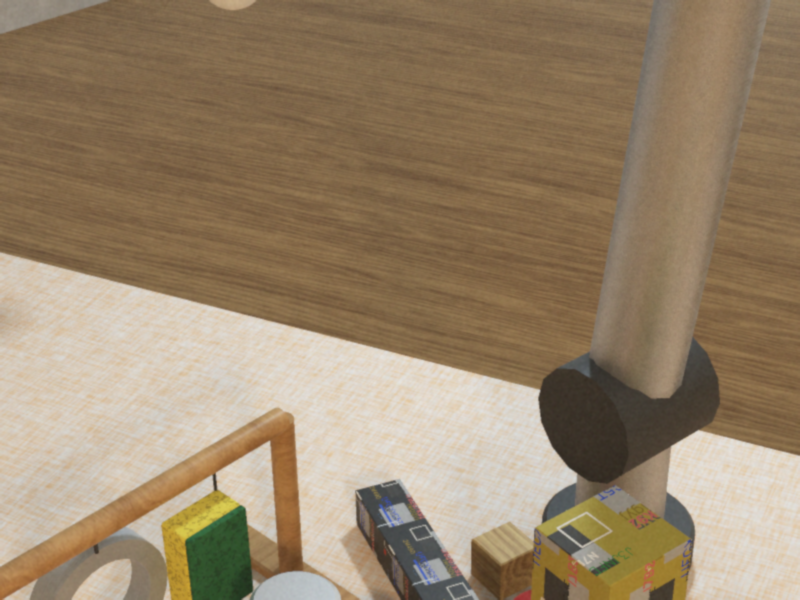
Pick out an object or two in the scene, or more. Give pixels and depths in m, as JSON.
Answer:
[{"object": "cube", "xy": [502, 560], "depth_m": 1.187}]

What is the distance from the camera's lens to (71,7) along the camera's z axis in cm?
448.4

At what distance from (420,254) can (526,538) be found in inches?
78.22

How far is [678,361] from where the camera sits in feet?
3.642

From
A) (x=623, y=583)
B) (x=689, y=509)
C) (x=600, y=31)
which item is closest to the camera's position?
(x=623, y=583)

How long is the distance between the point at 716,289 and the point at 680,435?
6.343 ft

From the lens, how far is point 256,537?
4.128ft

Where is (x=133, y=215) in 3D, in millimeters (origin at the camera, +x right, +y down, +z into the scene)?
(-611, -194, 3344)

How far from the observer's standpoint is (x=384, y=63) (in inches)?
161.66

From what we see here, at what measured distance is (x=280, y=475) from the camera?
116.0 centimetres

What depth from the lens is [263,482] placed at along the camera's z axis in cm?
134.2

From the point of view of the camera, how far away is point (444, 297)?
3.019 meters

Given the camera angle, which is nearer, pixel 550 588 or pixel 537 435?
pixel 550 588

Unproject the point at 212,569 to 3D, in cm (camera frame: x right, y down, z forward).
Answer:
(-14.1, 20.2, 109.4)

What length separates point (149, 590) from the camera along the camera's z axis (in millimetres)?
1101

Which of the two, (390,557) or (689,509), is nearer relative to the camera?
(390,557)

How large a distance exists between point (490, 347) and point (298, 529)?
1684 millimetres

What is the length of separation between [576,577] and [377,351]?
61.7 centimetres
